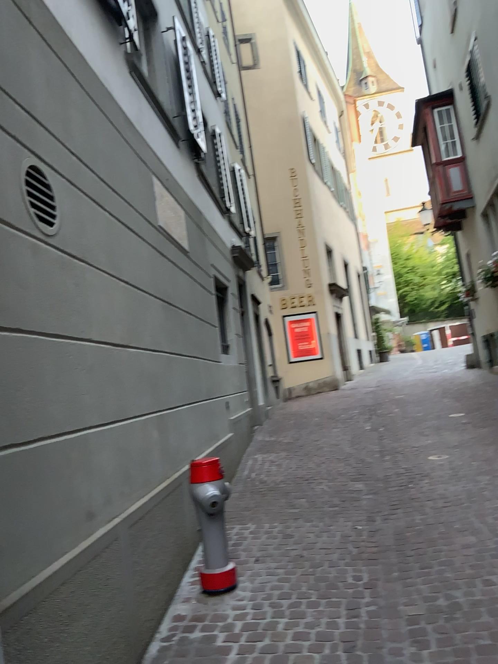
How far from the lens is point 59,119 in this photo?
2.80 m

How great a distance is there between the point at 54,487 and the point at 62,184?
1.44 meters

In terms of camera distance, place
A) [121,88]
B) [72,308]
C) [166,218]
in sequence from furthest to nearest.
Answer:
[166,218], [121,88], [72,308]

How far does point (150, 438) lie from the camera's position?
3.45 metres

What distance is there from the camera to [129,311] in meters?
3.43

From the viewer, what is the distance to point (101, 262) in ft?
10.1

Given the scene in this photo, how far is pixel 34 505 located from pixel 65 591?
13.6 inches

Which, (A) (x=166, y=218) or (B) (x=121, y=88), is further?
(A) (x=166, y=218)

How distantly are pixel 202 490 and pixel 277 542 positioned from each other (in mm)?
1010

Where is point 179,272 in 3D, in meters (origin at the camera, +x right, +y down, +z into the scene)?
(-0.63, -0.51, 4.94)

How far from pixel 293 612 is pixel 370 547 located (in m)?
0.95

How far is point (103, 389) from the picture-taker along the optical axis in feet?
9.19

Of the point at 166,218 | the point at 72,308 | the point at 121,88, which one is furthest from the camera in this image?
the point at 166,218

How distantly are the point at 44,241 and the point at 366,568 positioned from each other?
8.57 feet

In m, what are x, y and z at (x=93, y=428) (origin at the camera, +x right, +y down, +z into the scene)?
(-0.73, 0.46, 2.58)

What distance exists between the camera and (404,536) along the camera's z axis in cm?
380

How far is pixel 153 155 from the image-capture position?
465 cm

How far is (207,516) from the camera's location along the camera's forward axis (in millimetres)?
3314

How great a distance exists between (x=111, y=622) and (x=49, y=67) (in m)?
2.63

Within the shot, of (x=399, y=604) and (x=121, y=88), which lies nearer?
(x=399, y=604)

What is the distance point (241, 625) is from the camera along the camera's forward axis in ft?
9.41

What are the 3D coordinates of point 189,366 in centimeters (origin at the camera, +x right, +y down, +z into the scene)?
(-53, 31, 487)

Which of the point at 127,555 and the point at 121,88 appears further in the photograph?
the point at 121,88
